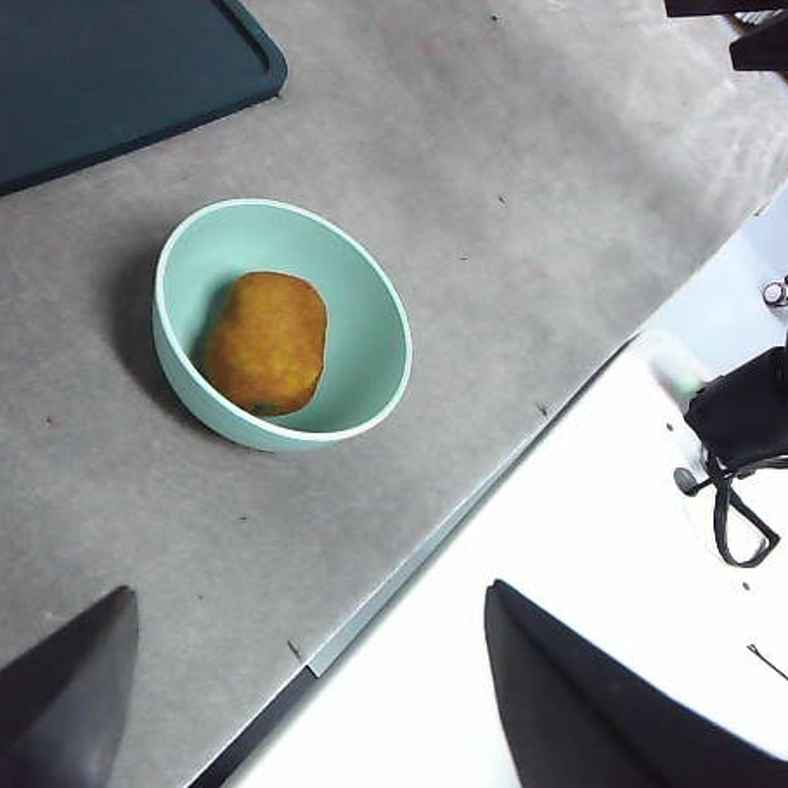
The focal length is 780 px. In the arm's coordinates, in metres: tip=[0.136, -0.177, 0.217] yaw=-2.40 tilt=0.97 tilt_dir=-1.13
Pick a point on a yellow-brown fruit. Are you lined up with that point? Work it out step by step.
Yellow-brown fruit: at (264, 340)
Going straight down, the gripper lands at: (95, 774)
Gap right in the picture ≈ 0.039 m
Gap up in the picture ≈ 0.166 m
Picture right, in the arm's axes = (cos(yaw), sin(yaw)) = (cos(-2.40), sin(-2.40)) = (-0.737, -0.675)
Picture up, in the arm's axes = (-sin(yaw), cos(yaw)) = (0.675, -0.737)
Move = gap right * picture right + gap up * picture up = 0.039 * (-0.737, -0.675) + 0.166 * (0.675, -0.737) = (0.083, -0.149) m
Goal = tip + move = (0.136, -0.177) + (0.083, -0.149) = (0.219, -0.326) m
Length of the move = sqrt(0.083^2 + (-0.149)^2) = 0.171 m
Lined up (within 0.02 m)? 0.171 >= 0.02, so no
